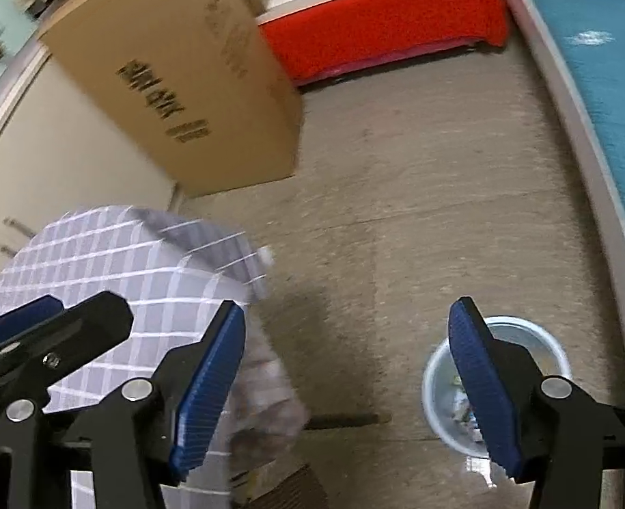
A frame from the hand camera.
**Question:** What's the distance from my viewpoint to the surface at (324, 501)? Use a full sentence.
**Answer:** In camera coordinates, the surface at (324, 501) has a depth of 67.3 cm.

**Question:** Distance to the surface at (275, 180) exceeds distance to the surface at (82, 92) by how much? Use a full sentence.
**Answer:** Depth-wise, the surface at (275, 180) exceeds the surface at (82, 92) by 31.0 cm.

**Question:** Say how far the surface at (110, 120) is from the surface at (275, 180). Use a full sentence.
**Answer:** The 3D distance between the surface at (110, 120) and the surface at (275, 180) comes to 58.4 cm.

**Question:** How far back from the lens is the surface at (404, 38)? Use a full sentence.
**Answer:** The surface at (404, 38) sits 121.5 cm from the camera.

**Question:** the depth at the surface at (160, 57)? Use a full sentence.
**Answer:** The camera sees the surface at (160, 57) at a depth of 94.8 cm.

**Question:** Range to the surface at (110, 120)? Use a full sentence.
**Answer:** From where the picture was taken, the surface at (110, 120) is about 117.8 cm away.

**Question:** how far apart the surface at (160, 57) and the surface at (523, 133)
Use a full sentence.
**Answer:** The surface at (523, 133) lies at a distance from the surface at (160, 57) of about 102.8 cm.

**Question:** Length of the straight line joining the surface at (82, 92) and the surface at (324, 501)? Use a full sentence.
**Answer:** The vector from the surface at (82, 92) to the surface at (324, 501) has a length of 122.4 cm.

